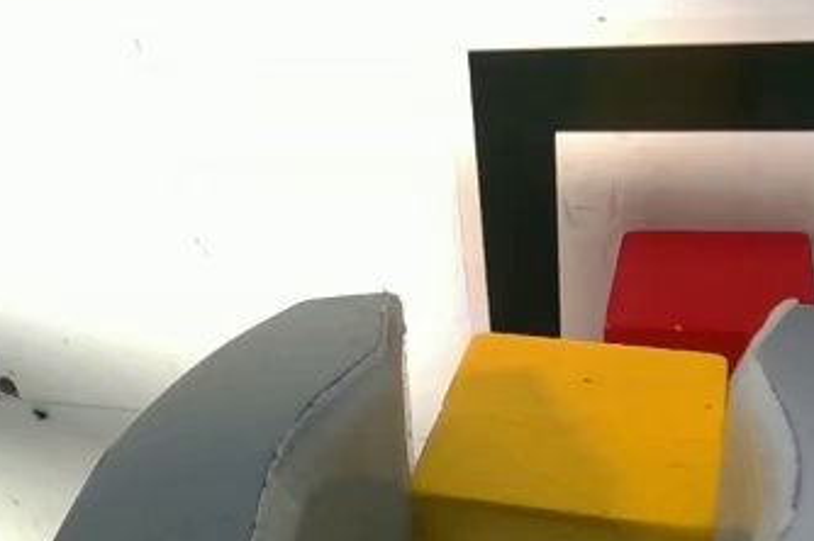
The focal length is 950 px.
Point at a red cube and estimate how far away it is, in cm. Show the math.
Pixel: (705, 286)
Edge pixels: (610, 297), (813, 302)
Apparent size = √((813 − 610)² + (302 − 297)²) = 203 px
Physical size ≈ 3.9 cm
Distance from the camera = focal length × physical size / apparent size = 950 × 3.9 / 203 = 18.3 cm
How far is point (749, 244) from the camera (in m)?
0.20
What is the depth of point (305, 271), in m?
0.25
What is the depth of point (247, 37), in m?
0.21
